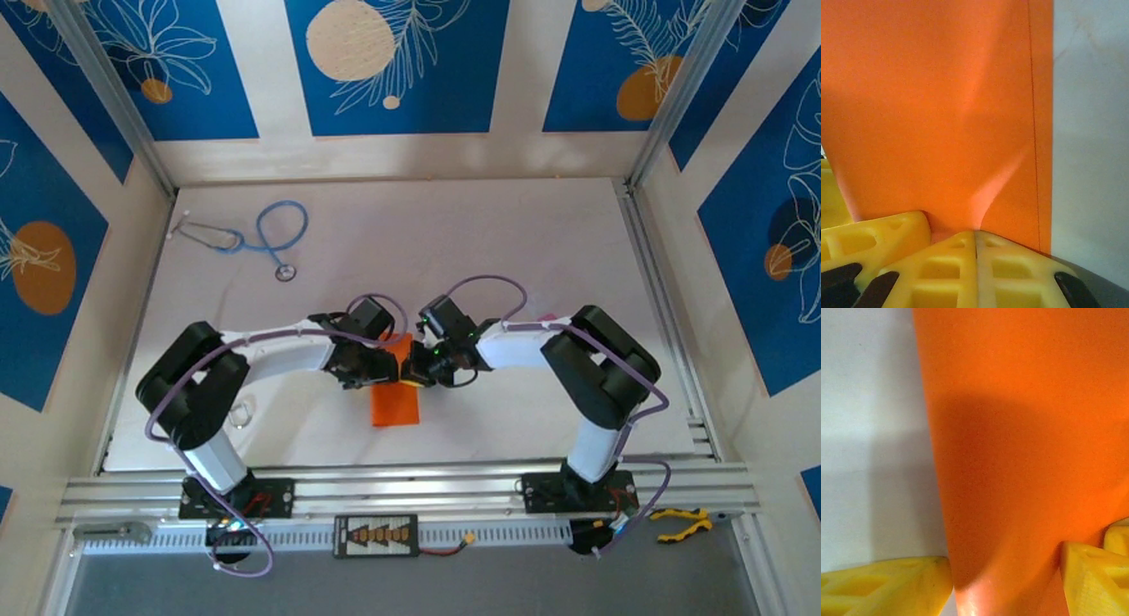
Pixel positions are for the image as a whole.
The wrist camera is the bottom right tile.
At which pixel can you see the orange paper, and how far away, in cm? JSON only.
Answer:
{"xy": [1040, 436], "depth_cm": 7.5}

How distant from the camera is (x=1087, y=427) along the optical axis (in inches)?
3.10

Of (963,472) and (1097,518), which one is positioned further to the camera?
(1097,518)

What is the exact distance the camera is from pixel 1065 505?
8.7 cm

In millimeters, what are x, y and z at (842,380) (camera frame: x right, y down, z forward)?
(-31, -19, 61)

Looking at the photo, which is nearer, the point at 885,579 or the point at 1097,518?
the point at 885,579

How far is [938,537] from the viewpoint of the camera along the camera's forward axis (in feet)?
0.265

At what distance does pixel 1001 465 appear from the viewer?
0.245 ft

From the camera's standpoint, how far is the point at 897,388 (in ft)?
0.208

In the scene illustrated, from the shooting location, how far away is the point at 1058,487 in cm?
8.4

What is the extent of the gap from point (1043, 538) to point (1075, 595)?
20 millimetres

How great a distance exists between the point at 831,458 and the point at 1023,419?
2.06 inches

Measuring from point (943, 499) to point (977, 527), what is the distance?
0.015 meters

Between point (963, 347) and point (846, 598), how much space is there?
2.58 inches

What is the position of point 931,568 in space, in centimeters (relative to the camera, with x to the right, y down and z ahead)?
(-1.4, 3.3, 7.9)

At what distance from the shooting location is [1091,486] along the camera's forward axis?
8.8 cm

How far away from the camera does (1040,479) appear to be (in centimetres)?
8.0
